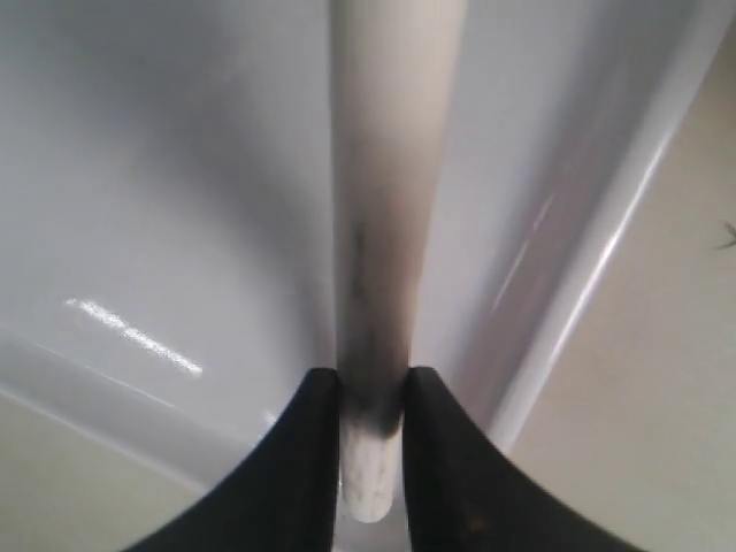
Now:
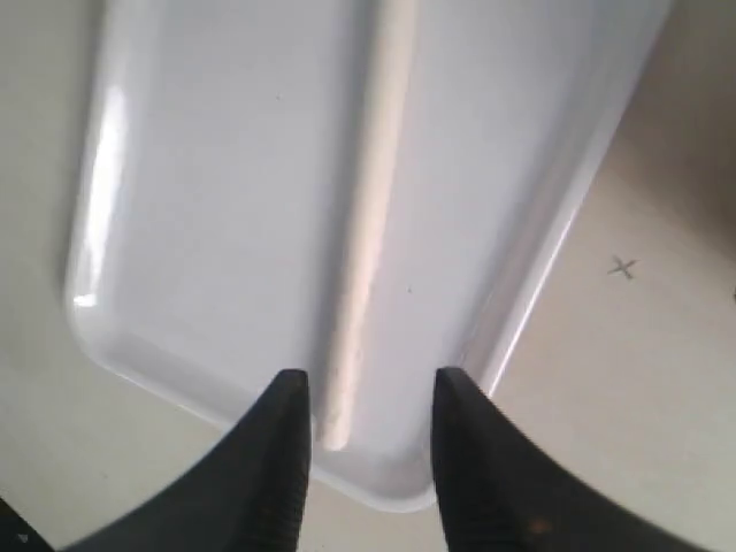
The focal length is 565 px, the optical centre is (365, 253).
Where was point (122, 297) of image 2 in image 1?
out of view
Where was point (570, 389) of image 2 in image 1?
[641, 421]
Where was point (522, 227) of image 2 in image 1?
[563, 174]
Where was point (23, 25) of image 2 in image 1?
out of view
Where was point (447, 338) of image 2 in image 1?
[443, 348]
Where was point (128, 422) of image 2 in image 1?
[42, 438]
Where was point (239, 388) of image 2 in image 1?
[164, 404]
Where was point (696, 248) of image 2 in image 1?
out of view
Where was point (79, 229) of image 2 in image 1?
out of view
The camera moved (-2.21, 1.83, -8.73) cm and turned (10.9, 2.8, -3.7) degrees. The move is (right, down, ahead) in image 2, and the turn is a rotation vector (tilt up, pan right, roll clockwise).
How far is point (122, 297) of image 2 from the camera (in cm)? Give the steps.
Same point in image 1: out of view, so can't triangulate
Depth ≈ 26.8 cm
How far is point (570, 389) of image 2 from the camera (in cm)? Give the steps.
Same point in image 1: (641, 421)
Lens distortion: small
Without the rotation = (641, 421) rotated by (-10.9, -2.8, 3.7) degrees = (613, 559)
Shift in y = 559 - 389 = 170 px
Pixels from centre = 559 - 253 = 306 px
Depth = (focal length · move down - pixels from centre · move ahead) / shift = (565 · 1.83 - 306 · (-8.73)) / 170 = (1033.95 - (-2671.38)) / 170 = 3705.33 / 170 = 21.8 cm
